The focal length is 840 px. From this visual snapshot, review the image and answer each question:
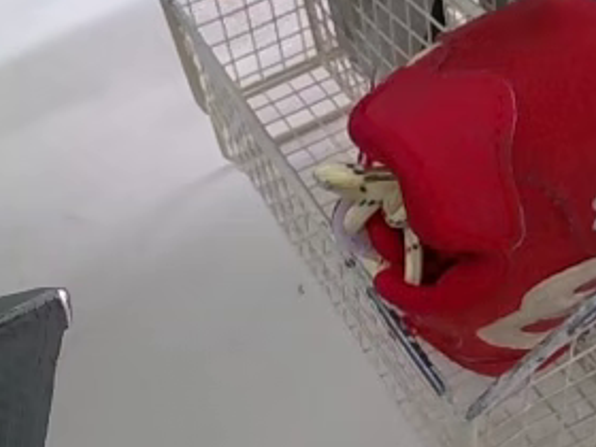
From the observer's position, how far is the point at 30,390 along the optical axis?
0.287 feet

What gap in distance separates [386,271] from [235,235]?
179mm

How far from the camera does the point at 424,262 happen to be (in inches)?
7.85

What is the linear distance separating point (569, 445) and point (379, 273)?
11.5 centimetres

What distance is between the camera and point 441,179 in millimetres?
178

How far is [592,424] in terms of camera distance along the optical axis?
276 millimetres

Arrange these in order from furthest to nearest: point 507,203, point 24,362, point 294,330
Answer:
1. point 294,330
2. point 507,203
3. point 24,362

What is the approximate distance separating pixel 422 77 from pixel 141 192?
24.9 cm

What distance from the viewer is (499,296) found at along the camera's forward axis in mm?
193

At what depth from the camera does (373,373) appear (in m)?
0.311

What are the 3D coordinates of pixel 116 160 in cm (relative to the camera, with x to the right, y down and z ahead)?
(-9.5, -3.3, 43.5)

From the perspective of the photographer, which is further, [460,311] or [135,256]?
[135,256]

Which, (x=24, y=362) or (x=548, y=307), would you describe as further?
(x=548, y=307)

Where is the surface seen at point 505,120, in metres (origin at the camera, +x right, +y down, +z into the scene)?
(0.044, -0.022, 0.178)

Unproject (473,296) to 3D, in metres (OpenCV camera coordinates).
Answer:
(0.041, 0.017, 0.193)

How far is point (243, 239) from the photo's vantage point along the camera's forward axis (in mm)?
374

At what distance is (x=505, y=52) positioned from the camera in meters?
0.184

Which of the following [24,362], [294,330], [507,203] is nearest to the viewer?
[24,362]

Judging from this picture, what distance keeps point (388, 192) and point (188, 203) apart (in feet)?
0.715

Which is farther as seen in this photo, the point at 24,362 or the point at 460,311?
the point at 460,311

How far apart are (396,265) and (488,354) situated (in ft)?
0.113

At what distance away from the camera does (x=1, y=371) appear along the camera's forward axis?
0.078 meters

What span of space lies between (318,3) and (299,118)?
0.056 metres
